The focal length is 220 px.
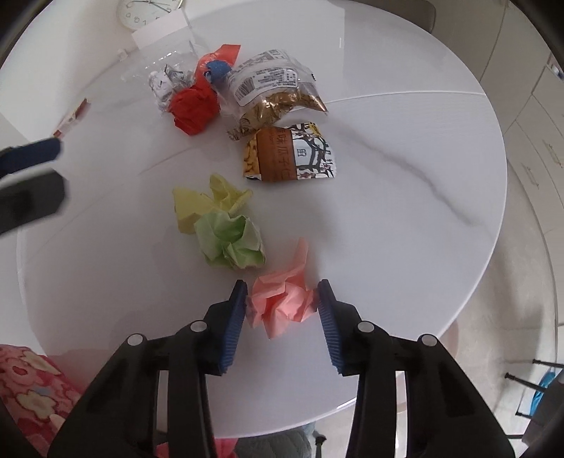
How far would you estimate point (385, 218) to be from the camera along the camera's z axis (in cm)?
13.9

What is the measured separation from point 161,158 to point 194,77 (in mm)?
130

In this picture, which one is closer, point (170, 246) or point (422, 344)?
point (422, 344)

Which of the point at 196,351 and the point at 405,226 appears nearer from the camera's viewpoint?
the point at 196,351

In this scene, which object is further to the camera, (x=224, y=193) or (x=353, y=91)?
(x=353, y=91)

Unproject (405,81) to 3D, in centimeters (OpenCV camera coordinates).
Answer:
(15.3, -18.7, 18.9)

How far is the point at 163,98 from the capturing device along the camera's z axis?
18.8cm

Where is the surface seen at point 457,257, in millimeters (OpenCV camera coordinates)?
(131, 19, 122)

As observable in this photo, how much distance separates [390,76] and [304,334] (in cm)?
29.3

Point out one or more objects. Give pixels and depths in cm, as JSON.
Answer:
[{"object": "round white table", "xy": [405, 176], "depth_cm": 14.7}]

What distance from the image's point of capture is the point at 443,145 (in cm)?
15.3

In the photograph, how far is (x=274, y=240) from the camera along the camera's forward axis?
0.472 ft

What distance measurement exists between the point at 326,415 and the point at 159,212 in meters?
0.200

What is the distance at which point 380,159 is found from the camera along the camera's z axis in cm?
15.4

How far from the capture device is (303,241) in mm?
137

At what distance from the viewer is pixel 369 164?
0.154 meters

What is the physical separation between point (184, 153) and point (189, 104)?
48 mm

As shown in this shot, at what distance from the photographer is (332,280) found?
131 millimetres
